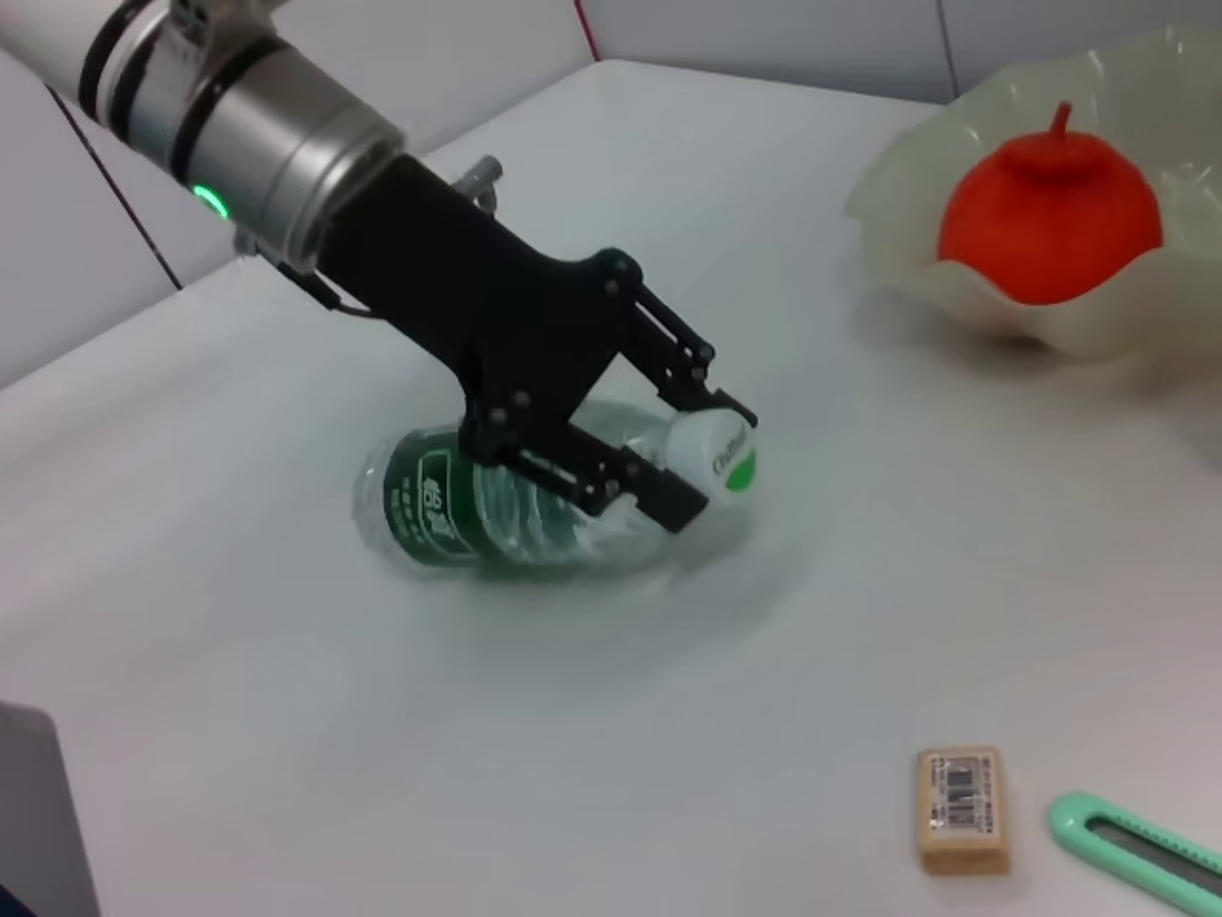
Moving the bottle seen at (430, 507) only sideways to close the gap with the white cap seen at (711, 444), does it go left or right?
Right.
After spinning the image half a turn, is the tan eraser seen at (961, 791) on the left-hand side?
Yes.
Using pixel coordinates with the origin at the top-left corner, does the tan eraser seen at (961, 791) have a smaller x value than the bottle seen at (430, 507)?
No.
If you index the photo as a matrix with rows counted from the top, does the tan eraser seen at (961, 791) sit in an earlier row than the bottle seen at (430, 507)?
No.
